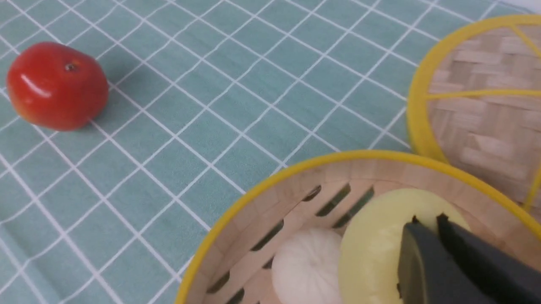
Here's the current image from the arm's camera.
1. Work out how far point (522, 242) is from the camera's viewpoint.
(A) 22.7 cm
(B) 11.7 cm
A
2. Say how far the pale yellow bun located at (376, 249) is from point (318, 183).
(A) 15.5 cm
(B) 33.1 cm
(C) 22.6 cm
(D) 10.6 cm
A
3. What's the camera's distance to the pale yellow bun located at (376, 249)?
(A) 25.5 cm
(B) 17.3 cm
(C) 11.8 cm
C
